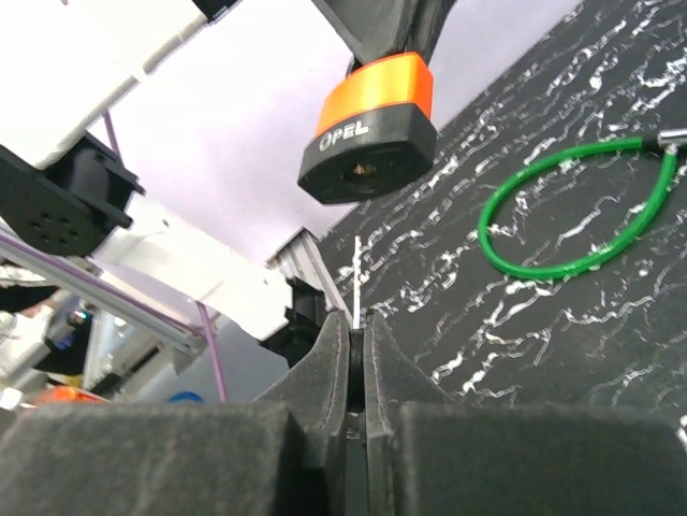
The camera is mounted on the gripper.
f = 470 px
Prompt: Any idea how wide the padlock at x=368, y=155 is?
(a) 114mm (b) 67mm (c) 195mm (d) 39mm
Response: d

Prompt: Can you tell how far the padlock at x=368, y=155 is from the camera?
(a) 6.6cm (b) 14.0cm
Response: b

